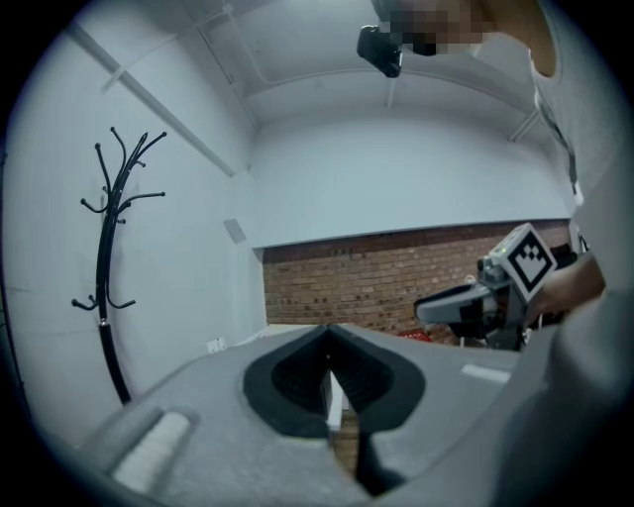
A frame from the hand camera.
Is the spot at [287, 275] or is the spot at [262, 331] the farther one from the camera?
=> spot at [287, 275]
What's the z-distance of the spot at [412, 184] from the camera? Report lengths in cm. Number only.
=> 105.6
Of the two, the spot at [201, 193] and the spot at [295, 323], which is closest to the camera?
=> spot at [201, 193]
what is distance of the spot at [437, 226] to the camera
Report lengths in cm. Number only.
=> 101.0
